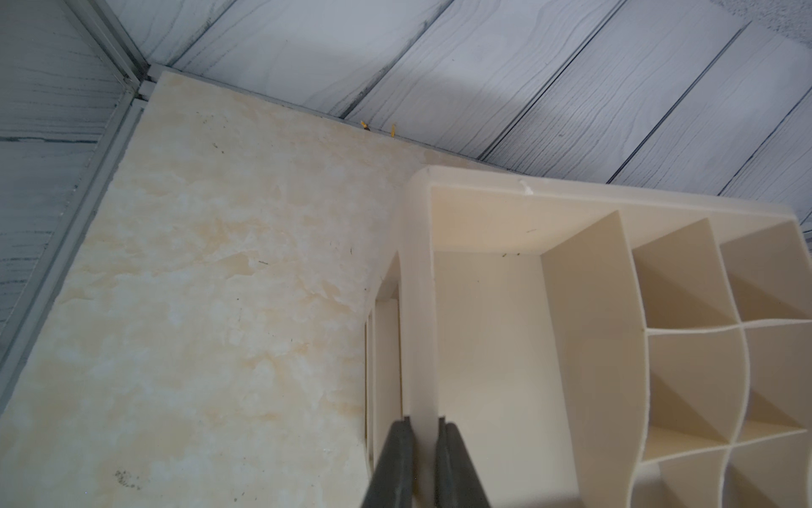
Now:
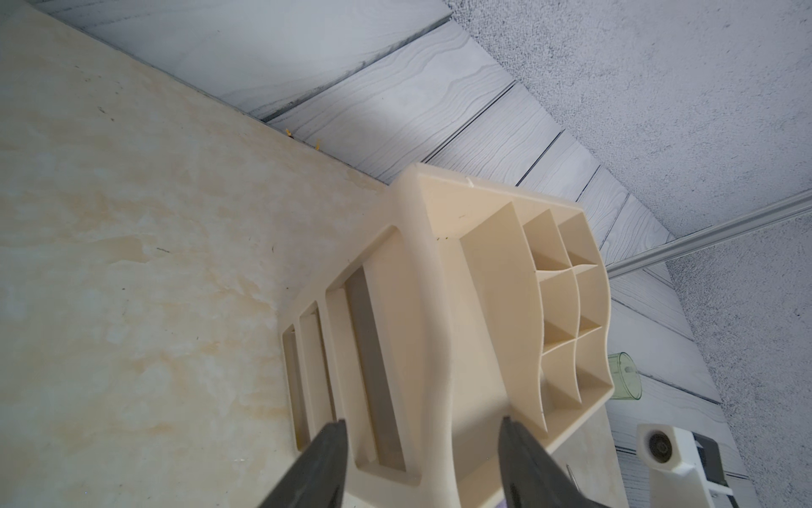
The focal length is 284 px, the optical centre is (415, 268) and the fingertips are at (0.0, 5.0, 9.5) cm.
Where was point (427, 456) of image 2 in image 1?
out of view
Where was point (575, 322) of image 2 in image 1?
[734, 415]
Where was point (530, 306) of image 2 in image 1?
[629, 384]
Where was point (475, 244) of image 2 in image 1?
[559, 268]
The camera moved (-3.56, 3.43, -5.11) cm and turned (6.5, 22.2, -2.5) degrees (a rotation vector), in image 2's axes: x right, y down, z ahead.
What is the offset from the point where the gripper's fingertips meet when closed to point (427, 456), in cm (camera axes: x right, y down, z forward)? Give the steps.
In image 1: out of view, so can't triangulate
Depth by eye: about 12.2 cm
Right of the camera: about 0.5 cm
Down from the camera: about 7.5 cm
From the fingertips = (right, down, depth) - fingertips = (0.5, 7.5, 12.2) - (0.0, 5.0, 9.5) = (0.5, 2.5, 2.7) cm
If I closed now, would that point be between the fingertips? no
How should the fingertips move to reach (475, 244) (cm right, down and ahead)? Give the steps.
In image 1: (559, 268)
Lens distortion: small
Corrected for the turn = (559, 268) rotated by (-6.5, -22.2, 2.5) degrees = (438, 302)
Parallax in y = 302 - 244 = 58 px
Pixels from centre = 302 - 268 = 34 px
Depth = (focal length * move down - pixels from centre * move ahead) / parallax = (284 * 3.43 - 34 * (-5.11)) / 58 = (974.12 - (-173.74)) / 58 = 1147.86 / 58 = 19.8 cm
Right of the camera: about 4.2 cm
Down from the camera: about -1.5 cm
From the fingertips = (right, down, depth) - fingertips = (4.2, -1.5, 19.8) - (0.0, 5.0, 9.5) = (4.2, -6.5, 10.3) cm
If I closed now, would that point be between the fingertips? no
